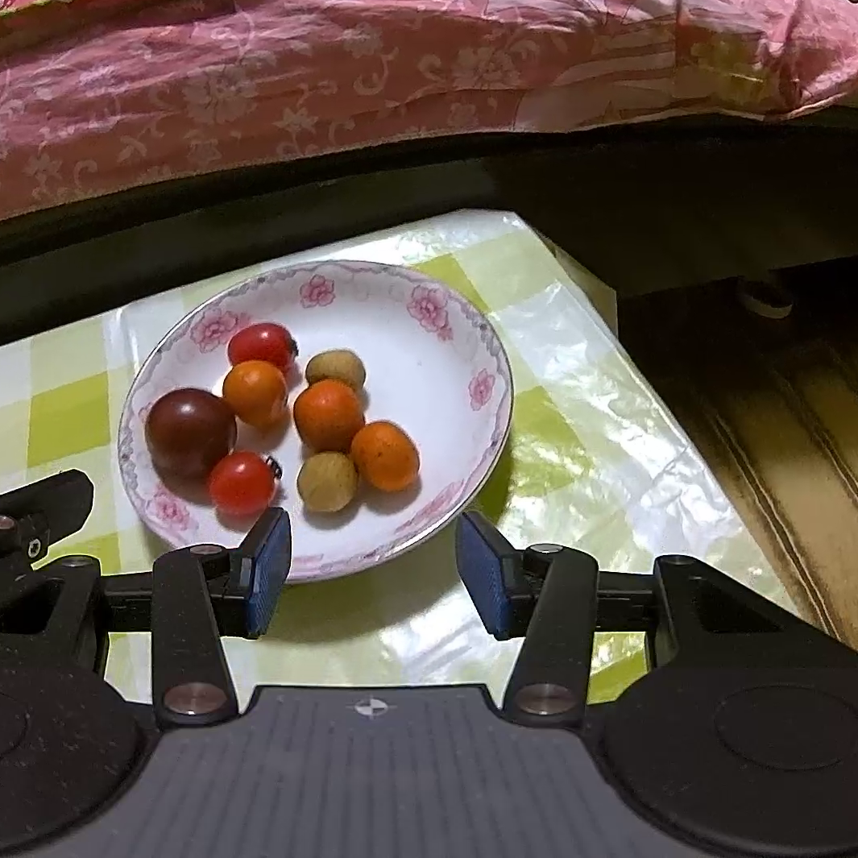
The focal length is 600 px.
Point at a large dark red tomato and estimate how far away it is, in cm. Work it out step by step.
Location: (191, 432)
Opposite edges: (191, 388), (191, 479)
Size in pixels = 479 - 388 = 91 px
True size ≈ 4.0 cm
Distance from the camera = focal length × true size / size in pixels = 600 × 4.0 / 91 = 26.4 cm
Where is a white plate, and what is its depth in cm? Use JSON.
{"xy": [436, 335], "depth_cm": 30.0}
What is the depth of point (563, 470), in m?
0.258
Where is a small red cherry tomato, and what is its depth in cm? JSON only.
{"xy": [242, 484], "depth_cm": 24.4}
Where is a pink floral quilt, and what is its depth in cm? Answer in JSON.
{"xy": [339, 26], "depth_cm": 30.8}
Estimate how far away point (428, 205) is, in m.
0.379
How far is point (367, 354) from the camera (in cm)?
31.0
